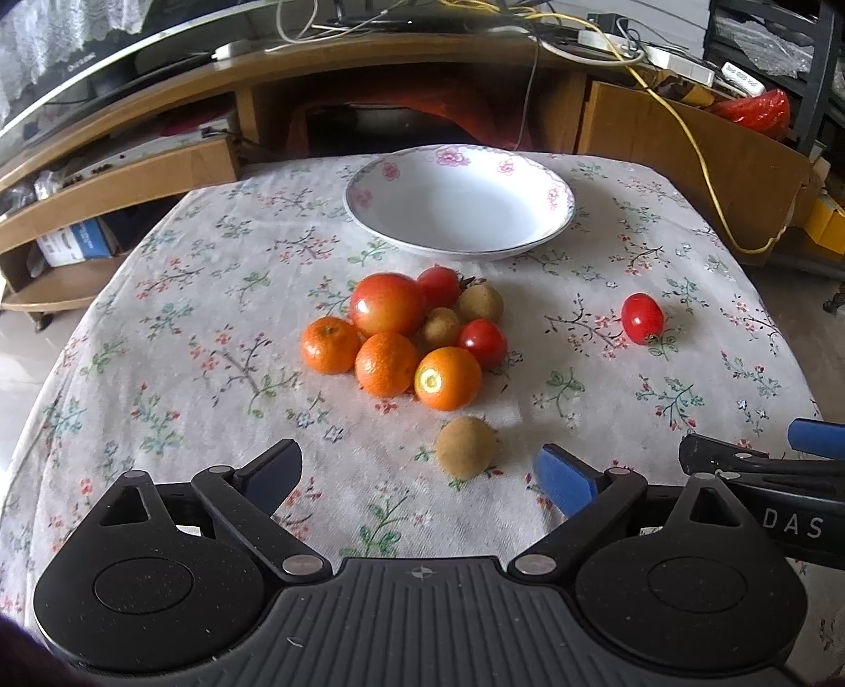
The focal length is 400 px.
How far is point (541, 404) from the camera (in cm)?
20.5
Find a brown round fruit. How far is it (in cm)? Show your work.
Position in the image: (441, 327)
Opposite edges: (420, 332), (460, 322)
Apparent size = √((460 − 420)² + (332 − 322)²) = 41 px
Physical size ≈ 2.3 cm
Distance = focal length × physical size / apparent size = 400 × 2.3 / 41 = 22.4 cm
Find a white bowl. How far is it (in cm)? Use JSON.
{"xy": [438, 201], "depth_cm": 32.5}
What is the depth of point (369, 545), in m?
0.159
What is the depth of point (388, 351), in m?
0.192
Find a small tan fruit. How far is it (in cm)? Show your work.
Position in the image: (465, 444)
Opposite edges: (451, 475), (479, 420)
Apparent size = √((479 − 451)² + (475 − 420)²) = 62 px
Physical size ≈ 2.8 cm
Distance = focal length × physical size / apparent size = 400 × 2.8 / 62 = 18.1 cm
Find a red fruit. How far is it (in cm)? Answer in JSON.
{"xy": [644, 321], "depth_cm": 21.2}
